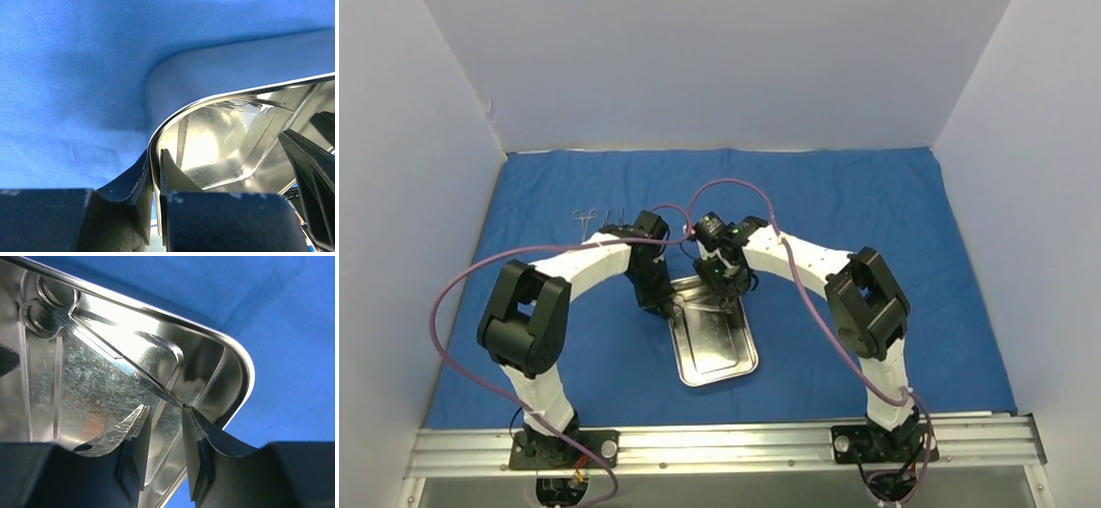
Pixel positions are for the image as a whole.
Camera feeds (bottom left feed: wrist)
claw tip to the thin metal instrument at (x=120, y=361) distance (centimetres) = 4.9
